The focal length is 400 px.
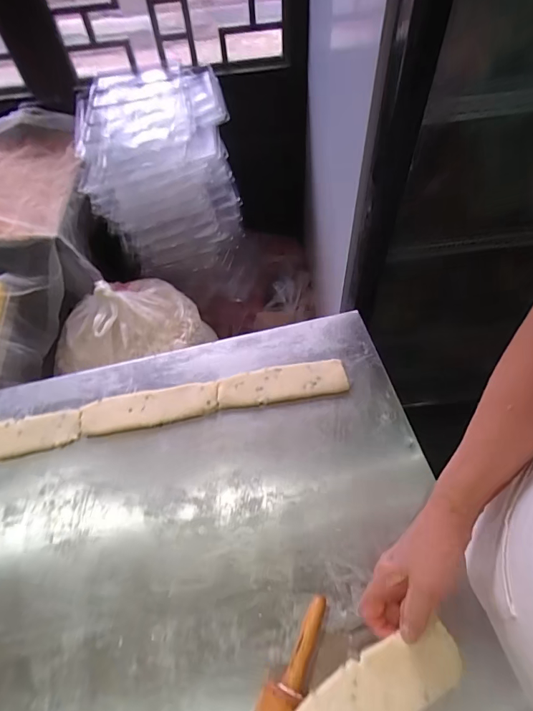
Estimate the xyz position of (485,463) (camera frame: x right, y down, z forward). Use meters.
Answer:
(0.200, 0.098, 0.368)

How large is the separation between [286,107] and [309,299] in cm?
53.2

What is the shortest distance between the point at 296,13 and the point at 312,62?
4.70 inches

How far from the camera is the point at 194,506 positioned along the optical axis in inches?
21.02

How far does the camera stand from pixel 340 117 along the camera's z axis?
1165 mm

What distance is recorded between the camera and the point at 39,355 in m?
0.852

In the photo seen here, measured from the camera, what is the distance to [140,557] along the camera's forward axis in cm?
50.8

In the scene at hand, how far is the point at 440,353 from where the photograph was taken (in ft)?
3.831

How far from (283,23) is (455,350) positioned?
91.9cm

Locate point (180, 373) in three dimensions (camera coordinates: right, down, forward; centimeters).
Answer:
(-13.8, 2.8, 64.8)

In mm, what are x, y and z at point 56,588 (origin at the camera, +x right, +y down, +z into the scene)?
(-259, 288, 498)

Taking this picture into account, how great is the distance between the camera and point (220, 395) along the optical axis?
2.004 ft

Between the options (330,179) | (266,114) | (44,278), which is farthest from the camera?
(330,179)

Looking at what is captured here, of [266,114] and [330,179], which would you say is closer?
[266,114]

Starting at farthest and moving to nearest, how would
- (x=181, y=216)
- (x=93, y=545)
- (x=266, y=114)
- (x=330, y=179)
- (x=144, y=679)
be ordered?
(x=330, y=179)
(x=266, y=114)
(x=181, y=216)
(x=93, y=545)
(x=144, y=679)

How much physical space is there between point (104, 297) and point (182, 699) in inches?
26.03

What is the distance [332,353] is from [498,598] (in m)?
0.383

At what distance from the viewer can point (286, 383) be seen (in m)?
0.614

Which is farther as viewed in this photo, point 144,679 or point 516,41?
point 516,41

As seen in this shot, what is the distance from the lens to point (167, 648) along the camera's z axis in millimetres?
455

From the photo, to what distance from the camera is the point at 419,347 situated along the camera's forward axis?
1164mm

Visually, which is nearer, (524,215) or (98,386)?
(98,386)

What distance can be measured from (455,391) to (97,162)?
111.3 centimetres
